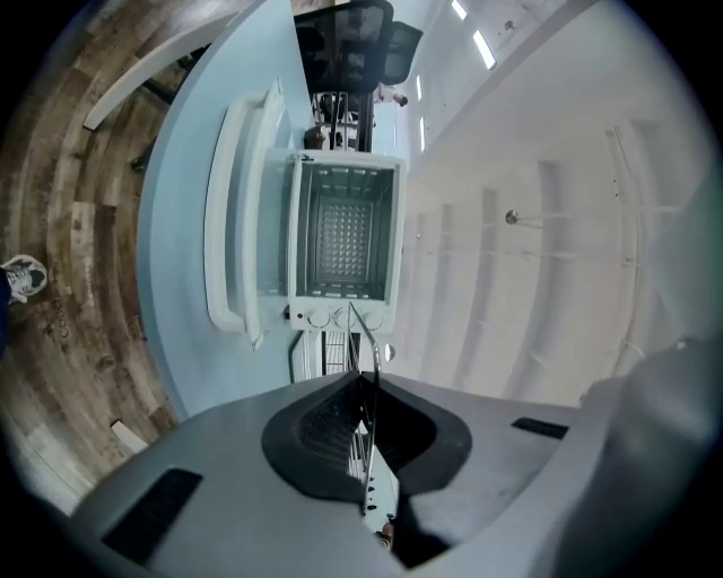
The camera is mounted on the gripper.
what depth is the oven at pixel (341,243) at
(in feet)
Answer:
2.0
Next: the spot at pixel (487,213) or the spot at pixel (459,241), which is closer to the camera?
Answer:
spot at pixel (487,213)
camera to the spot at pixel (458,360) longer than camera to the spot at pixel (358,253)?
Answer:
Yep
So how far away from us is the spot at pixel (321,256) in this picture? (in feet)
Answer:
2.0
Could you tell me how far apart the oven at pixel (341,243) and the spot at pixel (487,290) really are? (in feet)
Answer:
11.2
